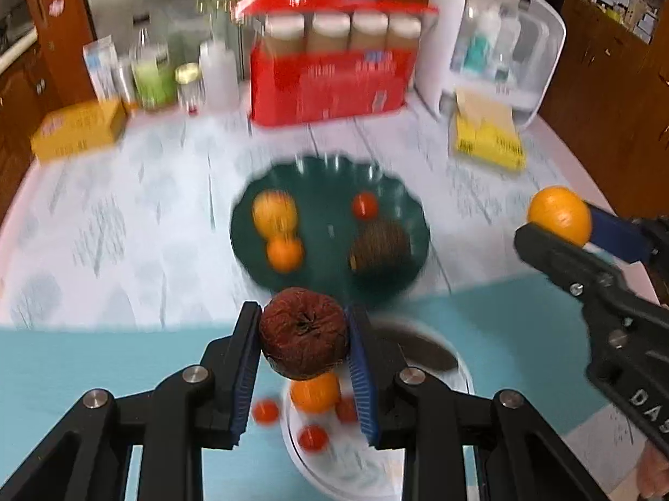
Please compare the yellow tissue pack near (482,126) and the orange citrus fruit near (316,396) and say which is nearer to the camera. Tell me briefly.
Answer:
Should be the orange citrus fruit.
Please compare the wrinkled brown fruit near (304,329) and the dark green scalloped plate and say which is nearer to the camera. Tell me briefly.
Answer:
Should be the wrinkled brown fruit.
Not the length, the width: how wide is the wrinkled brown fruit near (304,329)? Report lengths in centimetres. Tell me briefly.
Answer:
Probably around 2.8 centimeters.
